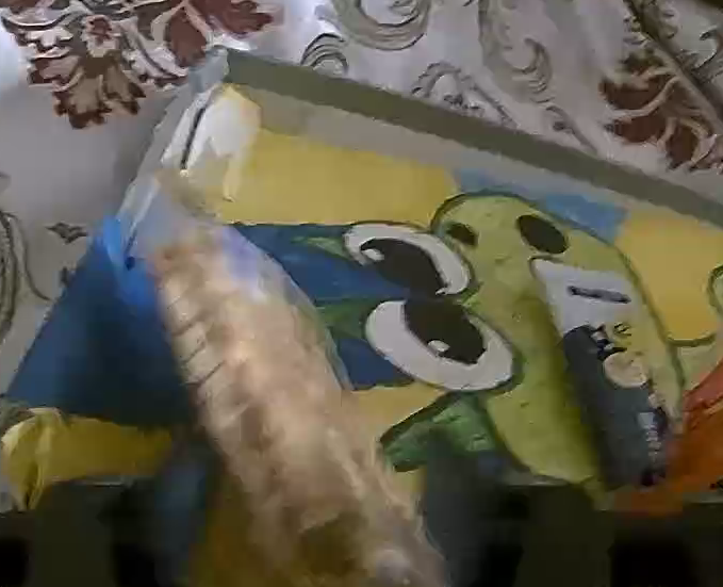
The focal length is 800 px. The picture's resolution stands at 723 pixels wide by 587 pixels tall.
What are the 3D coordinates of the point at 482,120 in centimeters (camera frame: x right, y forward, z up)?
(5.6, 35.8, 7.9)

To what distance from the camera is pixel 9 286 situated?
23.6 centimetres

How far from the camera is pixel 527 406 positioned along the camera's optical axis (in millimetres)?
270

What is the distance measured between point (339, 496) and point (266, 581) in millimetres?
19

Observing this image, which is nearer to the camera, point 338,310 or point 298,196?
point 338,310

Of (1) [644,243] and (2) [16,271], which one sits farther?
(1) [644,243]

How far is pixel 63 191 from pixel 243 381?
17.1 cm

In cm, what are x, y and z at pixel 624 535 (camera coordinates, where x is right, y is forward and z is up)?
(3.1, 8.8, -2.9)

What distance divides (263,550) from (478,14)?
39.6 cm

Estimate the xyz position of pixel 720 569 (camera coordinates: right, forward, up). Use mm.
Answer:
(39, 77, -30)

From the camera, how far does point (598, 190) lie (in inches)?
14.84

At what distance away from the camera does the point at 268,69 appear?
0.337 metres

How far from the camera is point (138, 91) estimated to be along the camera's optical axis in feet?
1.086

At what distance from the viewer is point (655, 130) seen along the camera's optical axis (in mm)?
479

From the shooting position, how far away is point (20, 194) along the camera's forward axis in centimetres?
26.5

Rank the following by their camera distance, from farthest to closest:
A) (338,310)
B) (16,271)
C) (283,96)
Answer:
(283,96) > (338,310) > (16,271)

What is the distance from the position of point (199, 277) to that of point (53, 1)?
0.758 feet

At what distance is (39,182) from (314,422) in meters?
0.186

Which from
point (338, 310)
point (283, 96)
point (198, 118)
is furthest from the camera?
point (283, 96)

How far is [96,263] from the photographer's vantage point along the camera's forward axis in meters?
0.203

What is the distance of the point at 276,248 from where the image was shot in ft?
0.956

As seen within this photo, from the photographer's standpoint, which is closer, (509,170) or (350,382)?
(350,382)

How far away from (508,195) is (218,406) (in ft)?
0.827
